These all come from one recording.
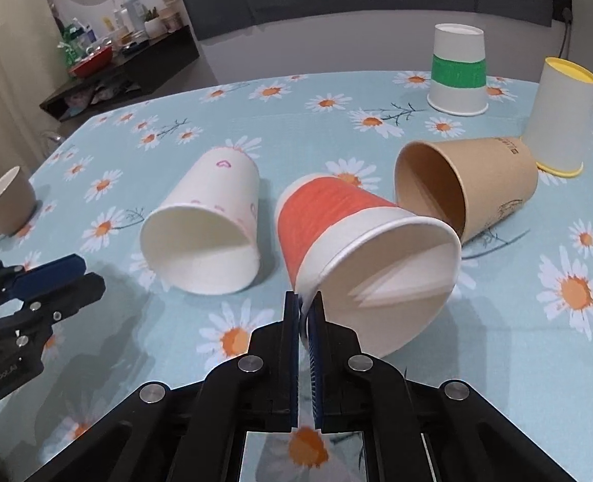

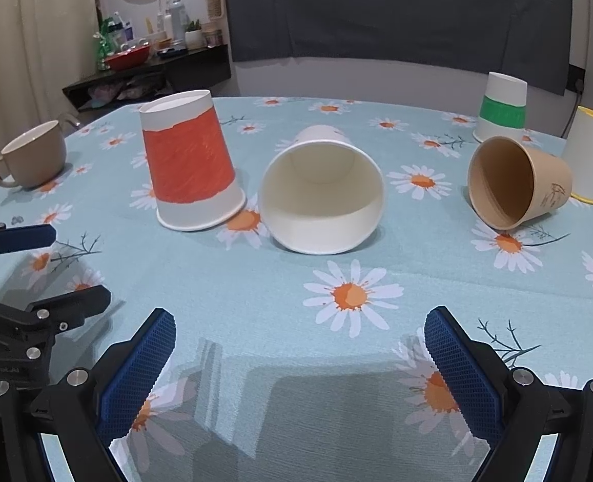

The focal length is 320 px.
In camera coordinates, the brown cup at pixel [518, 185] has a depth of 23.0 centimetres.
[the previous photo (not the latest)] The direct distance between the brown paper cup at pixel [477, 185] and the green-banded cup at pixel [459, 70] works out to 18.7 centimetres.
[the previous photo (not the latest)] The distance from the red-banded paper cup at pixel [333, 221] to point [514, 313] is 12.7 centimetres.
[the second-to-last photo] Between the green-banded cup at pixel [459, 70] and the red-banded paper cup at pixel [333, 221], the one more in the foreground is the red-banded paper cup.
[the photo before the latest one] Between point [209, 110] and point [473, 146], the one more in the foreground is point [473, 146].
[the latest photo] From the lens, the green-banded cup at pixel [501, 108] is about 29.9 centimetres away.
